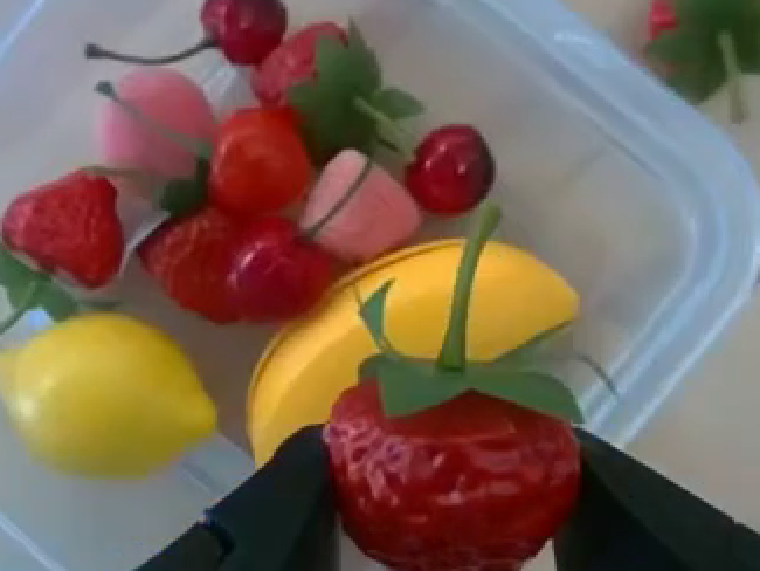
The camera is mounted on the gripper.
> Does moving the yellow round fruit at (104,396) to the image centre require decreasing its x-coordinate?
No
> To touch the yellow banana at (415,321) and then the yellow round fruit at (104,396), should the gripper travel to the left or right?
Left
